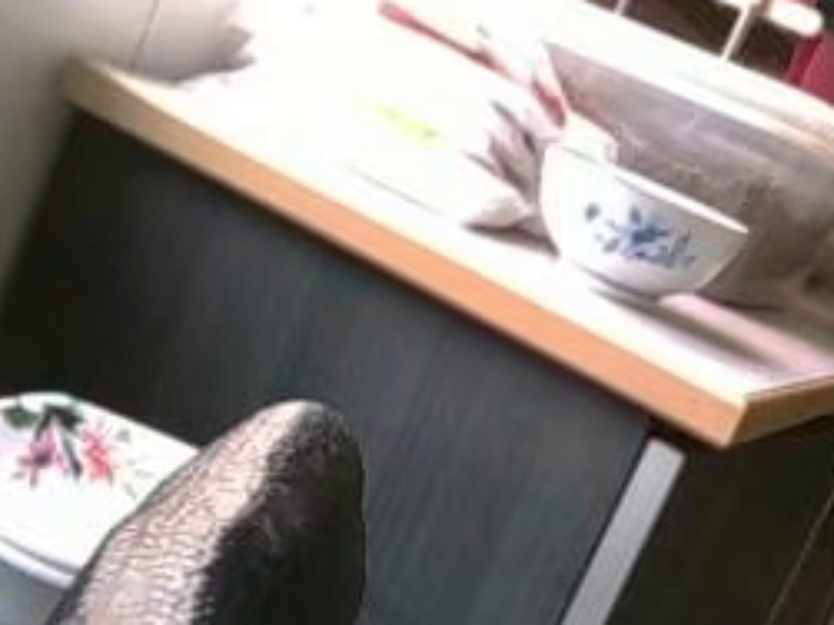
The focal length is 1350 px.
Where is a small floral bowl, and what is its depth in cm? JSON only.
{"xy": [619, 227], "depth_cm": 70.0}
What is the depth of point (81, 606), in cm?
6.9
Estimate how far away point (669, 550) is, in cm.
66.6
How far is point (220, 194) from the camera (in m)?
0.725
